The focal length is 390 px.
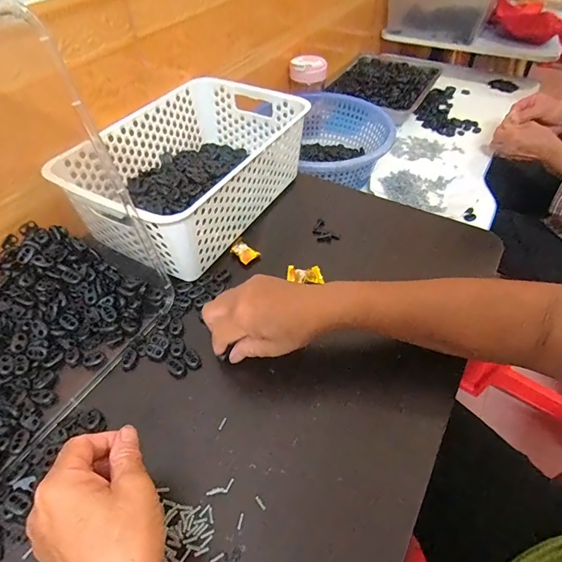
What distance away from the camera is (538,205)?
2.637 ft

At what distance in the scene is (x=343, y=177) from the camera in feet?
2.240

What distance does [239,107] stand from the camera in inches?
24.06

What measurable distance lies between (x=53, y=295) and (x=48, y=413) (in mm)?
121

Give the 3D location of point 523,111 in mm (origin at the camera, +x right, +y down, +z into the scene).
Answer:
(475, -332, 765)

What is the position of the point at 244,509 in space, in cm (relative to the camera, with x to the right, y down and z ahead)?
(-2.9, 18.2, 31.0)

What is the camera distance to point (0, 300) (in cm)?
39.9

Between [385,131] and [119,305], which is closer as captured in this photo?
[119,305]

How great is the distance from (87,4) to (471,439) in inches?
27.13

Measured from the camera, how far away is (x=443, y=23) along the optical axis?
1.145m

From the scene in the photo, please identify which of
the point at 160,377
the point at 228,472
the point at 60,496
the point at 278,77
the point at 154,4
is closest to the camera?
the point at 60,496

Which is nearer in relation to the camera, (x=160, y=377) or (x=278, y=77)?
(x=160, y=377)

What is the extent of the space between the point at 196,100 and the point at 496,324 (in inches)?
21.68

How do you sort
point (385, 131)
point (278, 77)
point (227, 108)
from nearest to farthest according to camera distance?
1. point (227, 108)
2. point (385, 131)
3. point (278, 77)

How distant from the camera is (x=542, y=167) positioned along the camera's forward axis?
733 mm

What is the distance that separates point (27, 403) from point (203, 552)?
0.208 m

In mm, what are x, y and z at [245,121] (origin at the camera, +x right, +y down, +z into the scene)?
(-57, -253, 620)

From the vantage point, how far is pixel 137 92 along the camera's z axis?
0.533 meters

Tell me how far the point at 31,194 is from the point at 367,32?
1.146m

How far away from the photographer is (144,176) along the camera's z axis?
0.551 meters

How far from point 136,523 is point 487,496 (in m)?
0.429

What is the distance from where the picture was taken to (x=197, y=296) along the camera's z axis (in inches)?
17.84

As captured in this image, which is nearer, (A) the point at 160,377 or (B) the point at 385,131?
(A) the point at 160,377
